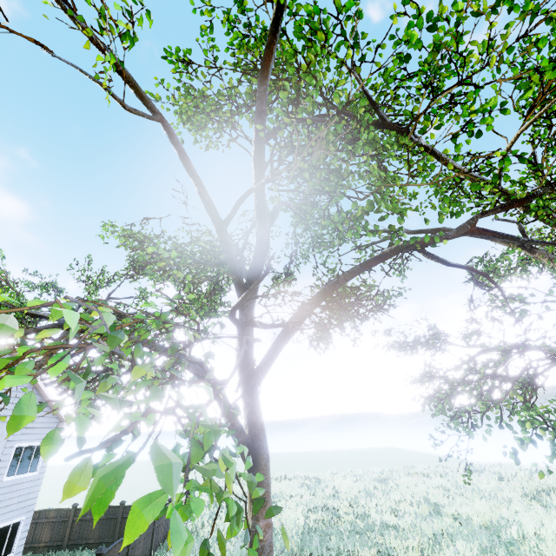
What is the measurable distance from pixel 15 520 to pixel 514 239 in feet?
70.3

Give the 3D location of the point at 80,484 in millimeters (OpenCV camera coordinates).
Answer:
(-670, 699, 942)

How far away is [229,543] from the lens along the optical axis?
14.2 meters

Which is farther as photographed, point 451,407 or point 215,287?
point 215,287

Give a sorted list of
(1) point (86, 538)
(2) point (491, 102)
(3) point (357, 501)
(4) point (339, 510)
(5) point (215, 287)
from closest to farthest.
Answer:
(2) point (491, 102) → (5) point (215, 287) → (1) point (86, 538) → (4) point (339, 510) → (3) point (357, 501)

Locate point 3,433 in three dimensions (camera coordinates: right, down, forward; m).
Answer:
(-11.99, 6.82, 12.16)

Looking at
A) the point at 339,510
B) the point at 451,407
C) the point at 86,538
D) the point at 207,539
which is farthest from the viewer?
the point at 339,510

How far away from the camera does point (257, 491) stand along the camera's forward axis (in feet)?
7.70

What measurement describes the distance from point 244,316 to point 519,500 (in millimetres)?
26650

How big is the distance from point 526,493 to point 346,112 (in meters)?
28.4

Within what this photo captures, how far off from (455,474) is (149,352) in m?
38.1

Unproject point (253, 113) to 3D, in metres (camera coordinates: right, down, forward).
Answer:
(-0.68, -4.50, 7.61)

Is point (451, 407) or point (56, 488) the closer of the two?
point (451, 407)

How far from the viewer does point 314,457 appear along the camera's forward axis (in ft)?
181

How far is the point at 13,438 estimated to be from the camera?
12.6 metres

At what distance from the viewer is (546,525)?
46.0 feet

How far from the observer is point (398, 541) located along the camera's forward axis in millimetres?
14117

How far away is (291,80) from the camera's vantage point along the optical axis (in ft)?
22.2

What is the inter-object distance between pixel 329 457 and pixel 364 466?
51.0 ft

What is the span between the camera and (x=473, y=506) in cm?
1864

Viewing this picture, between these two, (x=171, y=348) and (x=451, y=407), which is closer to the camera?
(x=171, y=348)

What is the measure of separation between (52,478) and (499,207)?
2609 inches

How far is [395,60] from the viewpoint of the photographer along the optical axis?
336 cm
